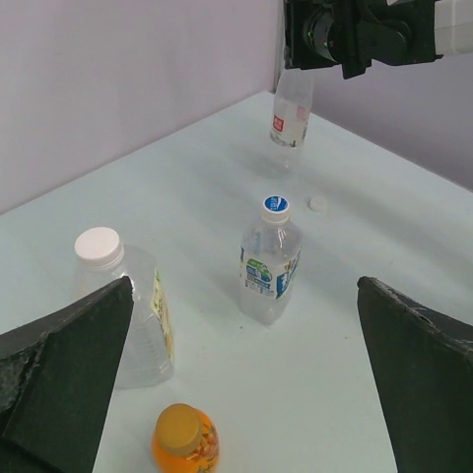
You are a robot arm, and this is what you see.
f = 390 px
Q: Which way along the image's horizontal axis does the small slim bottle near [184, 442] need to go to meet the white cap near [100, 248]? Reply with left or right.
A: left
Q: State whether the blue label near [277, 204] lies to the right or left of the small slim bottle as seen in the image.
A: right
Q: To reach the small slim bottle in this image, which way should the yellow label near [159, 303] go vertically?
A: down
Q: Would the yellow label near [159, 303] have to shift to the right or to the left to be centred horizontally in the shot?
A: right
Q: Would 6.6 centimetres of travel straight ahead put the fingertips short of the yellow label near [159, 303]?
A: yes
